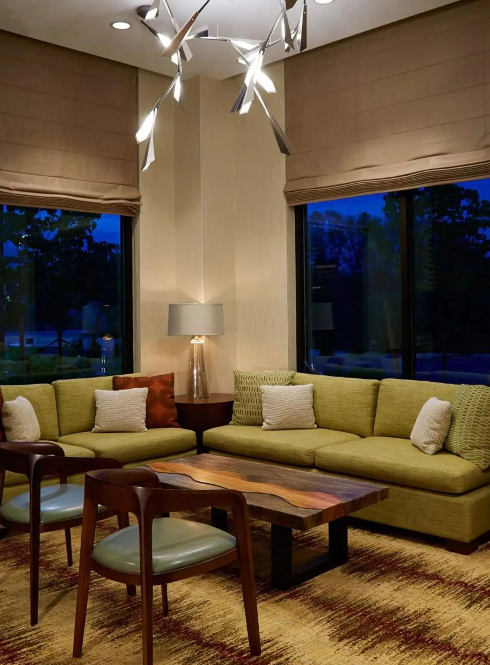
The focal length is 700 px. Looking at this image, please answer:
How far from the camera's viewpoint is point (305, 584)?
3.42 meters

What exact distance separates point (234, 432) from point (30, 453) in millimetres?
1973

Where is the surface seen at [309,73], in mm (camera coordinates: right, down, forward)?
(506, -2036, 5403)

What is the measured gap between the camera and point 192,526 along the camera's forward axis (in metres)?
2.91

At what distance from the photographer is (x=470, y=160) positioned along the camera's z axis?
447 cm

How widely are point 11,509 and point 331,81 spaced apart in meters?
3.78

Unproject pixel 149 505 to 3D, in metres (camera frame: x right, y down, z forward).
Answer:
(-0.34, 0.61, 2.51)

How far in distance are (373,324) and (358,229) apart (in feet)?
2.45

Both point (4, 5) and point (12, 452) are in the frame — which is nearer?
point (12, 452)

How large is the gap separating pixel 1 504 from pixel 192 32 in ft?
8.73

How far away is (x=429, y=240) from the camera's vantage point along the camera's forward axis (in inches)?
195

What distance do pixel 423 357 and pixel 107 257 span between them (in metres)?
2.65

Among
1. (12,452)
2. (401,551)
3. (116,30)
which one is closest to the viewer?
(12,452)

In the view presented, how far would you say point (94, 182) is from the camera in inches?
215

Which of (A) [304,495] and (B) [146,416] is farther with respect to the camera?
(B) [146,416]

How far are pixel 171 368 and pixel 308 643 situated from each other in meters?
3.40

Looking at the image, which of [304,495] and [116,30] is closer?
[304,495]

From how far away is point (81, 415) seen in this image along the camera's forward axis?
5055 millimetres

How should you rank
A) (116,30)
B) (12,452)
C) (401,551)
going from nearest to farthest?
(12,452) < (401,551) < (116,30)

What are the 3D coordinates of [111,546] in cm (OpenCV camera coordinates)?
(-51, 82, 274)

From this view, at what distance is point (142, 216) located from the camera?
5.78 m

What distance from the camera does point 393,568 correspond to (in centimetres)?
360

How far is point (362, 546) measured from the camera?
3.94 metres
